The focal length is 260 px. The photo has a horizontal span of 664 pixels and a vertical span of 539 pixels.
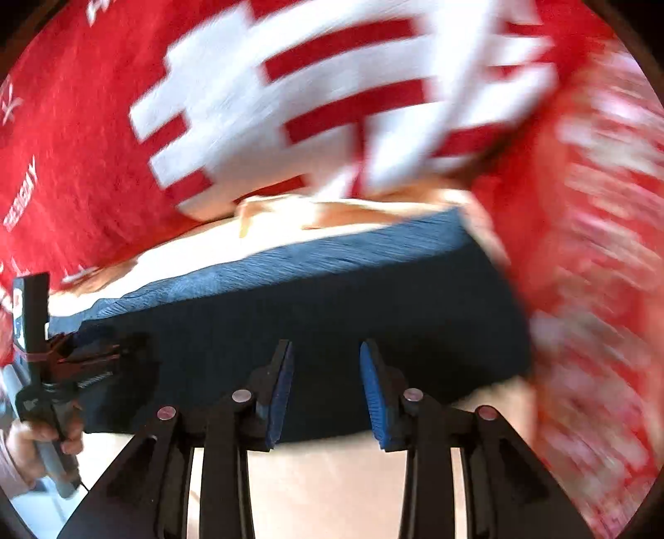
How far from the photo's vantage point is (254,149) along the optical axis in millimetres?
186

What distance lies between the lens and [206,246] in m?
0.264

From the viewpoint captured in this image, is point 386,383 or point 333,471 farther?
point 333,471

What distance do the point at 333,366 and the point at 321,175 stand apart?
158 mm

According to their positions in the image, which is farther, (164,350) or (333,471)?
(164,350)

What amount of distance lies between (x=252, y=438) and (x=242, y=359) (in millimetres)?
146

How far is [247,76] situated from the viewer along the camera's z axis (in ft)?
0.439

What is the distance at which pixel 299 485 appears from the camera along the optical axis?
16.0cm

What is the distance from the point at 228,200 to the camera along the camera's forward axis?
0.766 feet

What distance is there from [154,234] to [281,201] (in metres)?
0.164

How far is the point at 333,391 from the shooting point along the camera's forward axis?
173 millimetres

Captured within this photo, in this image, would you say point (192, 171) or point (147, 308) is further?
point (147, 308)

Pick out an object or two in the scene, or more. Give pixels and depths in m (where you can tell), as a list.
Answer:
- large white character [311, 91]: 0.149 m
- cream sheet [332, 477]
- red patterned cloth [602, 249]

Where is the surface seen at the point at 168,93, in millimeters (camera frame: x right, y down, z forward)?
(-124, -149, 131)

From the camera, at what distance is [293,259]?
22.5 cm

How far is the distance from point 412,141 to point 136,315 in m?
0.347

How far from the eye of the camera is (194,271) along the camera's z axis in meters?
0.254

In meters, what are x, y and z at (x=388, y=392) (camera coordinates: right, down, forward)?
(0.021, 0.037, 0.080)
